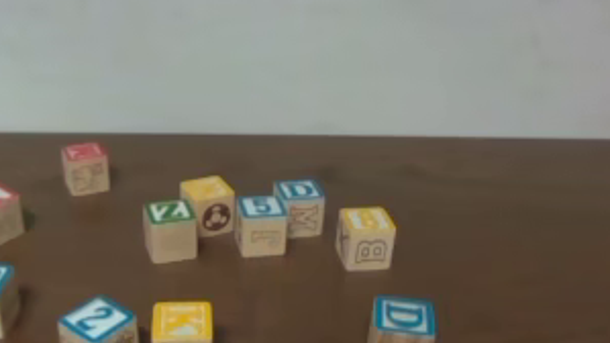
Query: Suppose the patterned cube at pixel (96,329) is rotated so it points at the yellow-faced cube at pixel (364,235). Does it then point left or right in the camera's view?
A. left B. right
Result: B. right
Query: If you stuck a marker halfway between the patterned cube at pixel (96,329) and the yellow-faced cube at pixel (364,235), which side of the marker would the yellow-faced cube at pixel (364,235) be on, left or right?
A. left B. right
Result: B. right
